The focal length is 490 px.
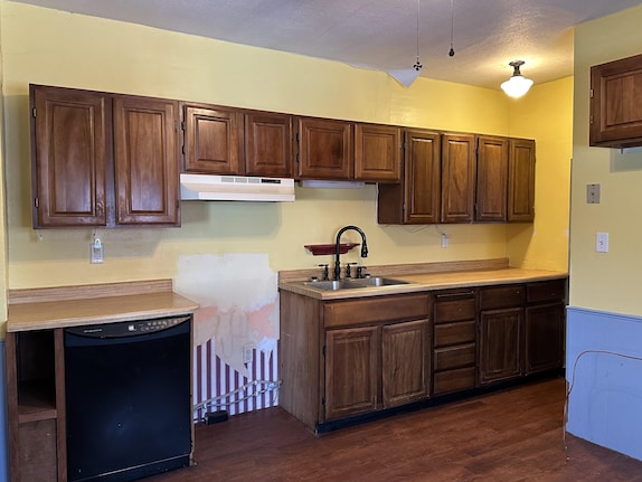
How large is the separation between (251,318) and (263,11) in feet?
6.68

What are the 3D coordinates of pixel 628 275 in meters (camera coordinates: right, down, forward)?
(1.82, 0.21, 2.96)

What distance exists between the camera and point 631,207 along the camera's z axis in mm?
2939

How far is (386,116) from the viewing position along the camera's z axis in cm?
414

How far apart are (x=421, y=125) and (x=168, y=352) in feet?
9.44

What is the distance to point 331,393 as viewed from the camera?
127 inches

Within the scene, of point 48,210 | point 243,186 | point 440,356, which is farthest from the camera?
point 440,356

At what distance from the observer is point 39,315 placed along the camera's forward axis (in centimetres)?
248

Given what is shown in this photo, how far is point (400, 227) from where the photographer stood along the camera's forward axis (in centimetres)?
427

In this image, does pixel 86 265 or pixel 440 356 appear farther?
pixel 440 356

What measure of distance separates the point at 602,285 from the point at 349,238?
180cm

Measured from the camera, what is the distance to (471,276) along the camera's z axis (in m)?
4.07

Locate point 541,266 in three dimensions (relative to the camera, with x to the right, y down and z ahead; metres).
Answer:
(2.04, 0.24, 4.59)

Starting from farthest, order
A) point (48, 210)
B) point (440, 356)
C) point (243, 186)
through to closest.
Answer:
1. point (440, 356)
2. point (243, 186)
3. point (48, 210)

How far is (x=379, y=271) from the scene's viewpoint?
4121 mm

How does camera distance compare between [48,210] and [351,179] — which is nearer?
[48,210]

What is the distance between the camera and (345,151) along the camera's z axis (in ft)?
11.7

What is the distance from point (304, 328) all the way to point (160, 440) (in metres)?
1.15

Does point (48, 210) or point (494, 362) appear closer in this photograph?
point (48, 210)

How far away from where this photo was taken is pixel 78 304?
110 inches

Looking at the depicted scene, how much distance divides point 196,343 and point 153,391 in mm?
772

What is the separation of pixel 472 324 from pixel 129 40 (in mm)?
3131

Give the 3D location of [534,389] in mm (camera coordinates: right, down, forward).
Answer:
(1723, 1204, 4018)
